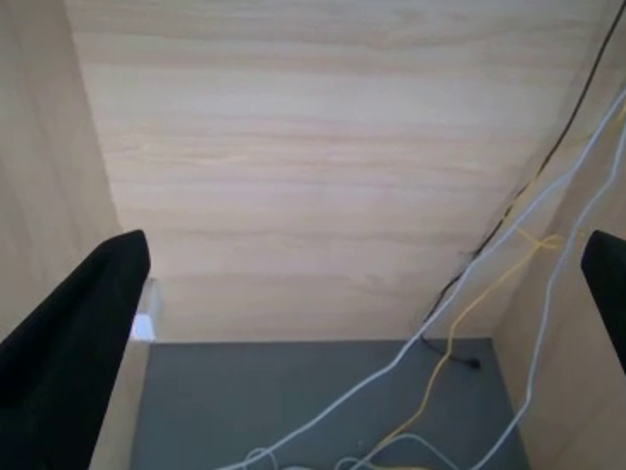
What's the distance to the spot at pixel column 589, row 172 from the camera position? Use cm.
83.9 cm
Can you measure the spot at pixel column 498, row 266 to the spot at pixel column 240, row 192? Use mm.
476 mm
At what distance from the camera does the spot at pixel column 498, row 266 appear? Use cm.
100.2 cm
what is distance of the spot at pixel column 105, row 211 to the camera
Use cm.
78.4 cm
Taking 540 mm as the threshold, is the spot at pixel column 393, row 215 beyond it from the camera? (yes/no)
yes
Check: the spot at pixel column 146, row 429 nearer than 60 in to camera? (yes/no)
yes
